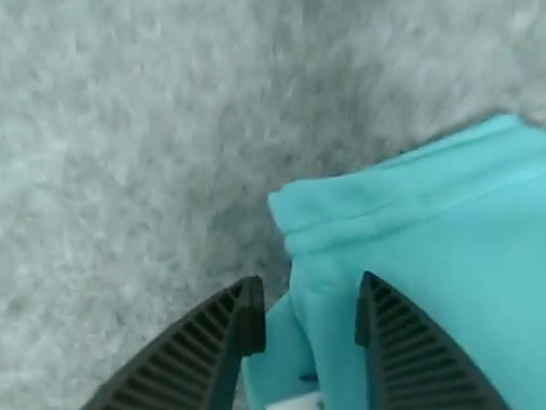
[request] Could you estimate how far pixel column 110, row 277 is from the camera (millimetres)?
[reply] 141
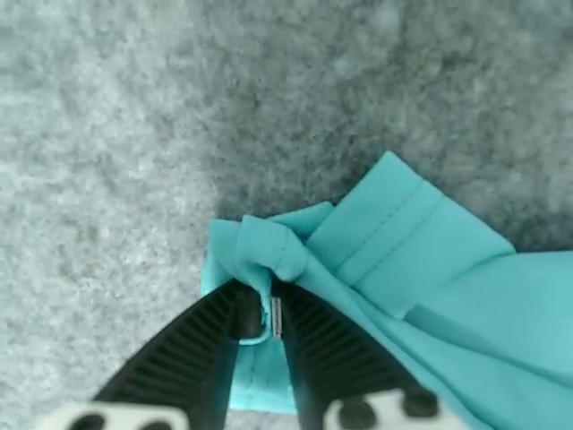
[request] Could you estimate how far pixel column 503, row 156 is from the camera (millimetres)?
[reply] 106
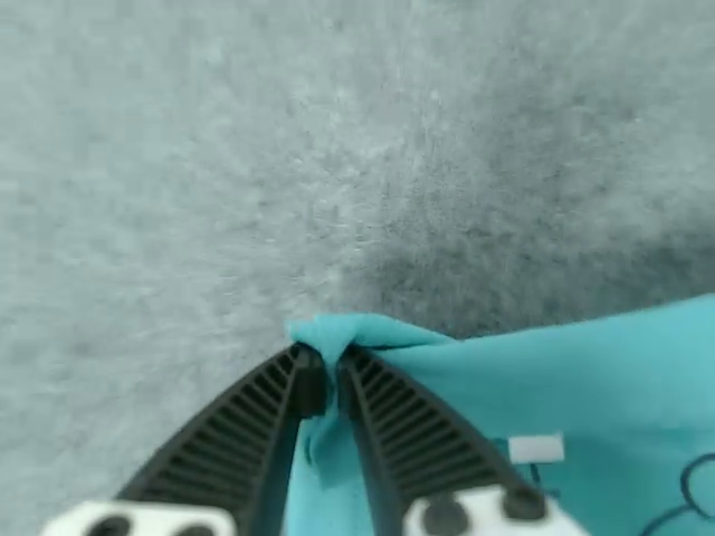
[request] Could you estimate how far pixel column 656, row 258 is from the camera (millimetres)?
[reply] 180
